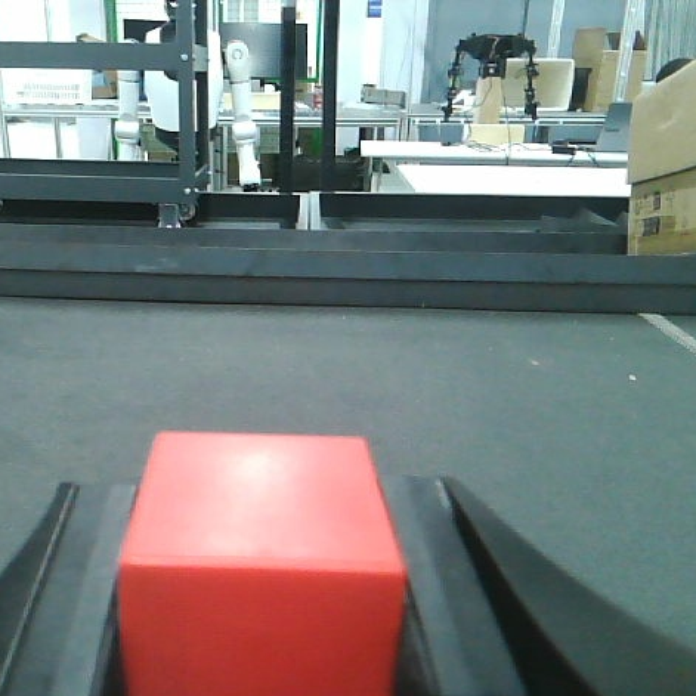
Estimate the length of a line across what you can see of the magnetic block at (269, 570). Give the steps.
Real span ≈ 3.3 cm
Edges: (118, 570), (407, 570)
Span in the image = 407 − 118 = 289 px
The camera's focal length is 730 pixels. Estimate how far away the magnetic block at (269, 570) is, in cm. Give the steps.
Distance = focal length × real span / span in the image = 730 × 3.3 / 289 = 8.3 cm
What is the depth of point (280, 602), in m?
0.084
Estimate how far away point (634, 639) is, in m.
0.073
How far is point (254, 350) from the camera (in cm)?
83.1
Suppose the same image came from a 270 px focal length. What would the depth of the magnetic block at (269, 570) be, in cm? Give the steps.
Distance = focal length × real span / span in the image = 270 × 3.3 / 289 = 3.1 cm
